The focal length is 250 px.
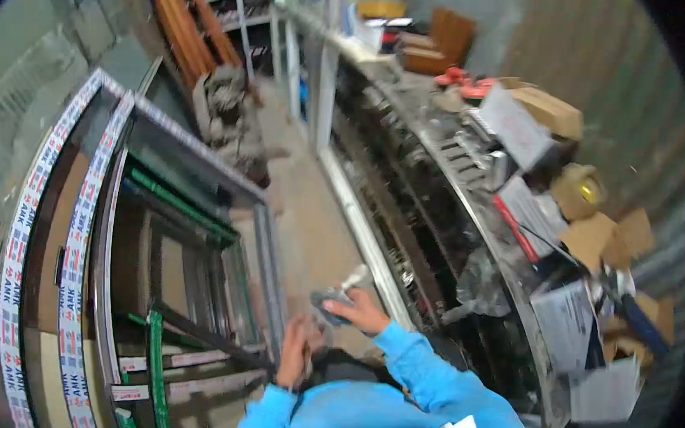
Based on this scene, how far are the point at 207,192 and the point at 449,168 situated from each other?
1101 mm

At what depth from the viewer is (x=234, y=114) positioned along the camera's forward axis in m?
1.186

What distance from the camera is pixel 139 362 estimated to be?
1.348 ft

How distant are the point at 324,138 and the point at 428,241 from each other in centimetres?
106.2

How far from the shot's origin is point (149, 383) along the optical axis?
1.260 feet

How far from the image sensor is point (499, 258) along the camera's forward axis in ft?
1.728

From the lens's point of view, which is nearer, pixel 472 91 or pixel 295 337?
pixel 295 337

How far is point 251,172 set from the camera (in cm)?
140.3

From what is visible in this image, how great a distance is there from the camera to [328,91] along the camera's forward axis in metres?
1.361

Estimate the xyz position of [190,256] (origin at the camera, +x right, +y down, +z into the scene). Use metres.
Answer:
(-1.012, 0.280, 1.459)

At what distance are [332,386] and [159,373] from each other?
455 millimetres

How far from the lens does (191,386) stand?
1.753ft

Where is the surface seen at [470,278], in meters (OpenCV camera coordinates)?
(0.401, 0.193, 0.700)

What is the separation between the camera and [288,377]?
0.401 metres

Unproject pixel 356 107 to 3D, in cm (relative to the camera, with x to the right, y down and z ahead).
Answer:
(8.2, -56.1, 125.4)

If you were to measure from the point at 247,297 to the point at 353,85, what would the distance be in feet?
4.250

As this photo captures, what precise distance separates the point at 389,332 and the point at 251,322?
1044 mm

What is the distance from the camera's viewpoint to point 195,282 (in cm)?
139.1

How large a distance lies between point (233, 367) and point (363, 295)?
0.970m
